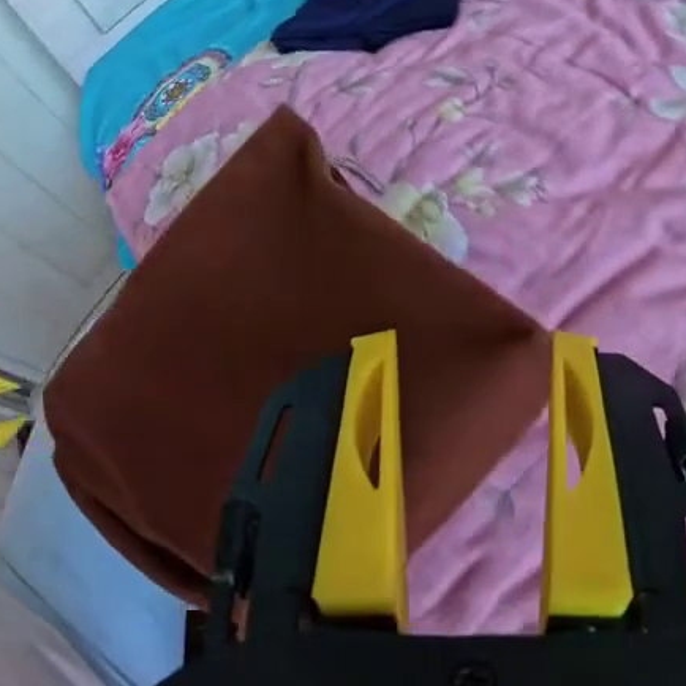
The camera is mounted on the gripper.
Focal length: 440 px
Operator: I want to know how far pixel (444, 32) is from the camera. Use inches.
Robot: 15.8
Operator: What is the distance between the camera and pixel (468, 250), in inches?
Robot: 11.6
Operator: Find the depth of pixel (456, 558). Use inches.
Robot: 9.2
